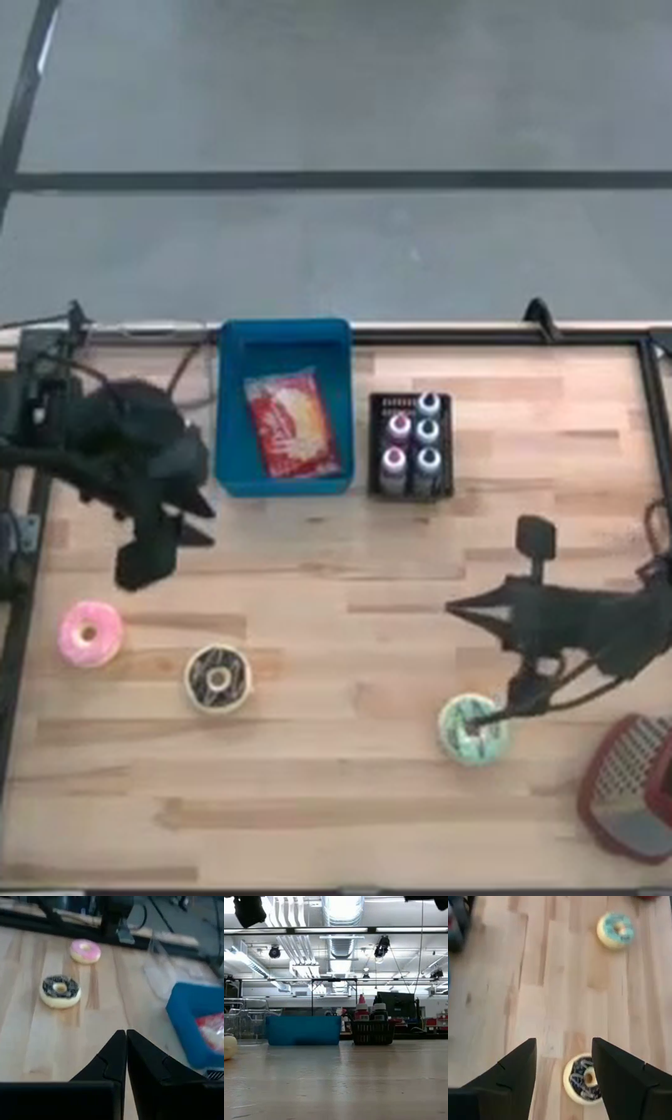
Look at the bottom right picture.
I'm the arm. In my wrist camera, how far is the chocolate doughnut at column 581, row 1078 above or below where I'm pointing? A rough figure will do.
157mm down
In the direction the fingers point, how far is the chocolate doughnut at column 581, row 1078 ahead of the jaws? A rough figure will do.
168mm
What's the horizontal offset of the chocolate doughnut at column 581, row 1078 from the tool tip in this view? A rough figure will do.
45mm to the right
